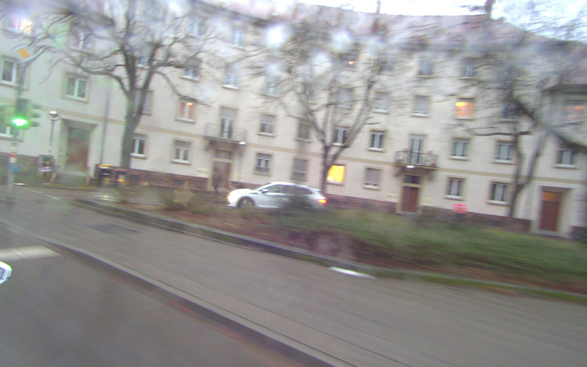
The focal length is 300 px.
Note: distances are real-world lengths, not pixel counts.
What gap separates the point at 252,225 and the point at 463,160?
67.9ft

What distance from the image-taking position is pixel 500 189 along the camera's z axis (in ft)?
74.7

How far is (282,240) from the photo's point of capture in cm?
665

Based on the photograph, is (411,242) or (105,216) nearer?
(411,242)

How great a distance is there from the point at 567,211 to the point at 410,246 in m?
23.4

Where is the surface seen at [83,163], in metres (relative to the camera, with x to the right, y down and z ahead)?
(-14.42, -1.83, 20.54)

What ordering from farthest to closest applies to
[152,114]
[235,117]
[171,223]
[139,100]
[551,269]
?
[235,117], [152,114], [139,100], [171,223], [551,269]

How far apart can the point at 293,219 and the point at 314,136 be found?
702 inches

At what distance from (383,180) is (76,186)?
2061cm

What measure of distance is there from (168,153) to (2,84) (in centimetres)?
959

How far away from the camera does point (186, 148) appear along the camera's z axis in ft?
74.5

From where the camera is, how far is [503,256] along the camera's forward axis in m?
5.39

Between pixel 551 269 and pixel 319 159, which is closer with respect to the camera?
pixel 551 269

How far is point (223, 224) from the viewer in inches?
335

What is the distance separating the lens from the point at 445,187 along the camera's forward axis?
23655 millimetres

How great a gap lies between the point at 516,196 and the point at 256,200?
16.8m

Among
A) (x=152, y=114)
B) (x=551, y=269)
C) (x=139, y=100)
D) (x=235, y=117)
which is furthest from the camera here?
(x=235, y=117)

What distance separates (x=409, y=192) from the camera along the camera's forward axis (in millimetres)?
24489

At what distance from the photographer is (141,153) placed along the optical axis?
71.4 feet

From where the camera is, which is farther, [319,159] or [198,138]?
[319,159]

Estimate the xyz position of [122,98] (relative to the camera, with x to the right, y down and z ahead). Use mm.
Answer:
(-11828, -6152, 20751)

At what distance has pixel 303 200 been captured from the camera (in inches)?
326

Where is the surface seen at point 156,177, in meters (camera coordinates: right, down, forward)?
(-10.03, -0.99, 21.89)
